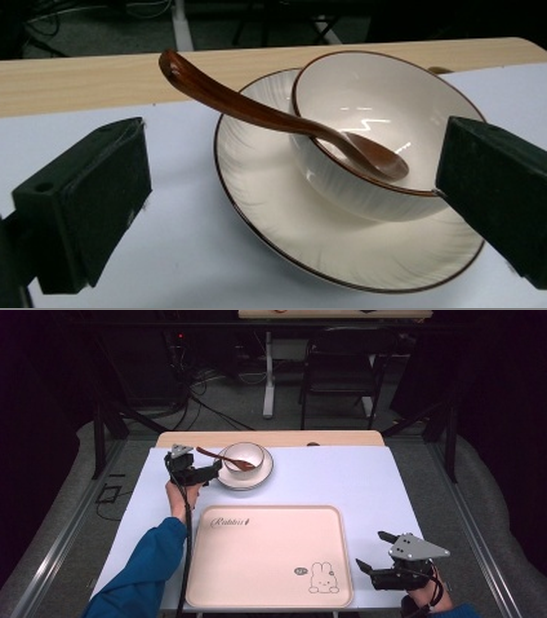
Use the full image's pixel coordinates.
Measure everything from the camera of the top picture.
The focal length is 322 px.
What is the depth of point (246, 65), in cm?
34.8
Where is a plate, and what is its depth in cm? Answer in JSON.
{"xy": [270, 197], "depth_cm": 20.5}
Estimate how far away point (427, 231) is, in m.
0.20
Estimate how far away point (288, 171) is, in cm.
22.2
